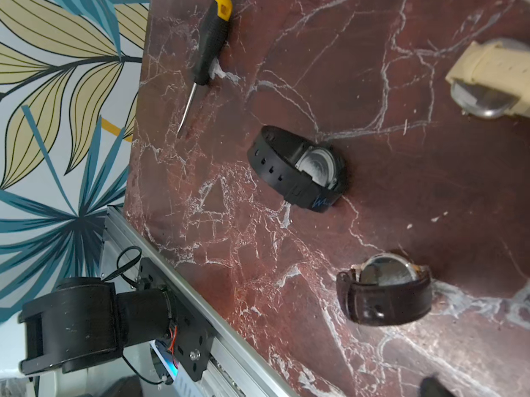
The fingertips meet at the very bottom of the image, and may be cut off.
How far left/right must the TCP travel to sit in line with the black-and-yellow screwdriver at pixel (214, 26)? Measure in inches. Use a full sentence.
The sideways correction needed to align the end effector with the black-and-yellow screwdriver at pixel (214, 26) is 2.6 in to the left.
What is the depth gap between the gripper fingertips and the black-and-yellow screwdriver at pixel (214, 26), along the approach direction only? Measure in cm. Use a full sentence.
Depth-wise, along the approach, the black-and-yellow screwdriver at pixel (214, 26) lies in front of the fingers by 29.7 cm.
